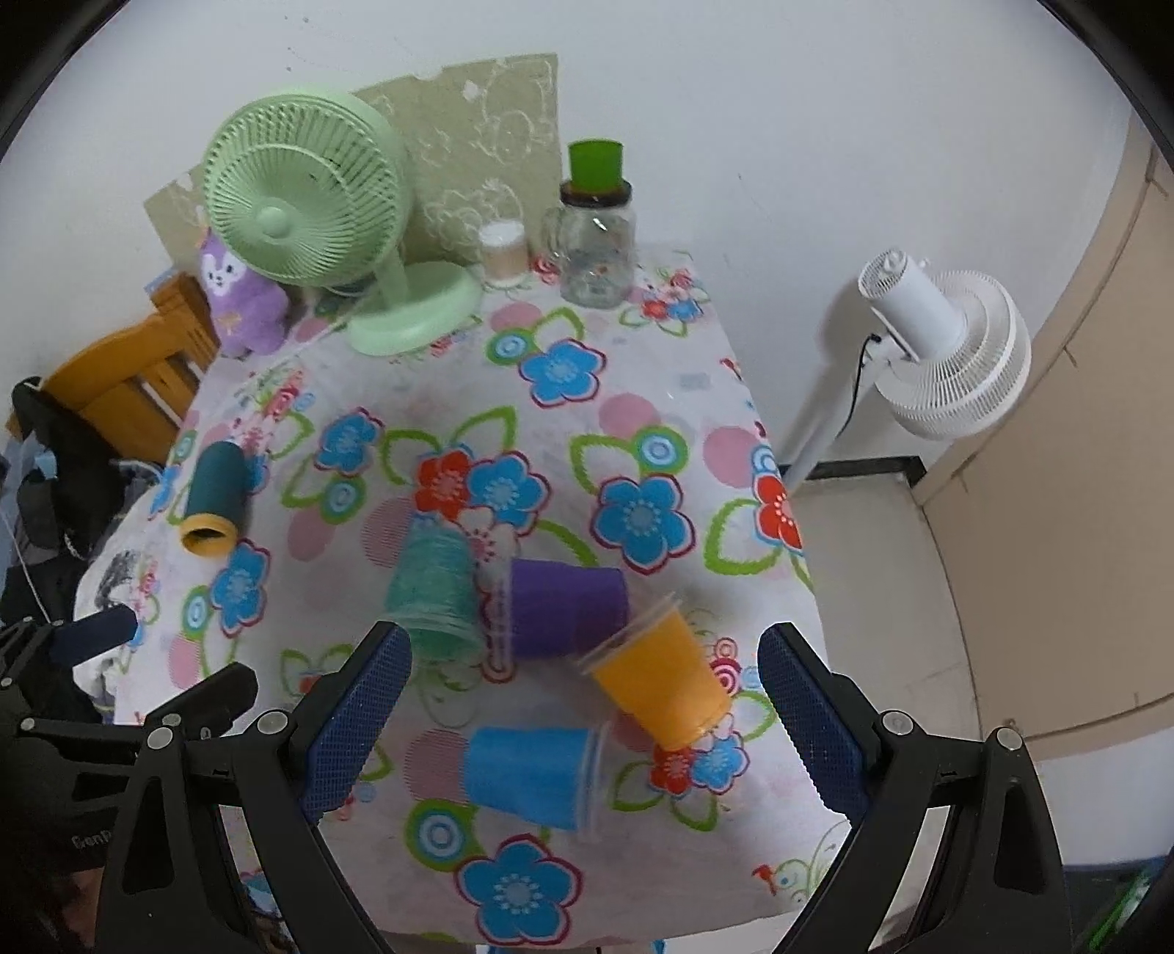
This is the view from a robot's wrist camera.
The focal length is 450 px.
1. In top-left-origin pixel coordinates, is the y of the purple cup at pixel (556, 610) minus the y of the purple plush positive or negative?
Positive.
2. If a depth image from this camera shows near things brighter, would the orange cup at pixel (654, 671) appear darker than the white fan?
No.
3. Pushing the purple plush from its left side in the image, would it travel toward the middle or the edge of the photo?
The middle.
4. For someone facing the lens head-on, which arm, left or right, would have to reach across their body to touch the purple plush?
Left.
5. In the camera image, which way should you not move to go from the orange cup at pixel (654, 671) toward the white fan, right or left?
Left.
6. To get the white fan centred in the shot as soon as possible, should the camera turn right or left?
Right.
